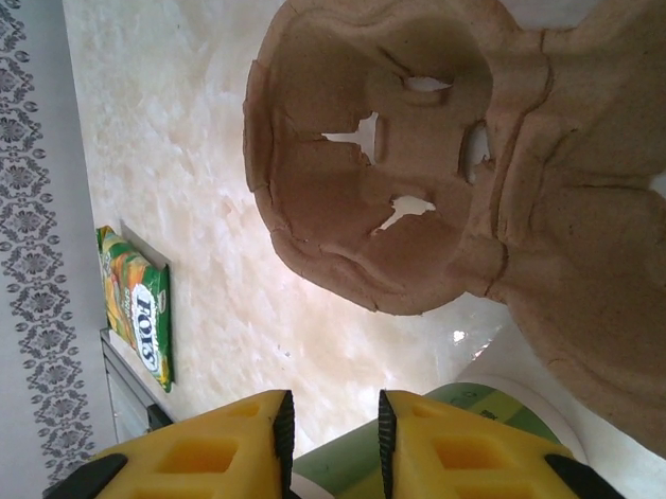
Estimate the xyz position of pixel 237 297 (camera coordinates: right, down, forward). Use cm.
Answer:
(-7.0, 3.5, 30.5)

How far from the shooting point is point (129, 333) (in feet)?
1.445

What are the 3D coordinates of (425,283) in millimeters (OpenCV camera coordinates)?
(29, 10, 128)

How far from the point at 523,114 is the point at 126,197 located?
0.442 m

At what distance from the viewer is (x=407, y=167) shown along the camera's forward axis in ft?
0.563

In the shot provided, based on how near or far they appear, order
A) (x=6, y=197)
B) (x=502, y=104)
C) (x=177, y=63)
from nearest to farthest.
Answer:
(x=502, y=104) → (x=177, y=63) → (x=6, y=197)

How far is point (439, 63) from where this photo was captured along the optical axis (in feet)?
0.445

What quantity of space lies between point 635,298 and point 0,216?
26.58 inches

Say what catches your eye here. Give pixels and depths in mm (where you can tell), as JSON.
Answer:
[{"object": "green packet", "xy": [139, 302], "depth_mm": 399}, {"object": "brown pulp cup carrier", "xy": [399, 175], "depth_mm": 175}, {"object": "green cup wall", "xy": [346, 461]}]

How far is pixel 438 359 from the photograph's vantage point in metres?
0.181

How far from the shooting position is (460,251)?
0.126 m

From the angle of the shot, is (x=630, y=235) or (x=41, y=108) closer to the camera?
(x=630, y=235)

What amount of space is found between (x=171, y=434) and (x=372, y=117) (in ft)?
0.498

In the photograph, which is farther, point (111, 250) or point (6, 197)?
point (6, 197)

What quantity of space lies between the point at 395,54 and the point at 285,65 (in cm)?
4.2

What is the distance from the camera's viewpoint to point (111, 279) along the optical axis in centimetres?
43.5

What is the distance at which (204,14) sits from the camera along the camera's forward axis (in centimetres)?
27.1

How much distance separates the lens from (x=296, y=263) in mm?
162
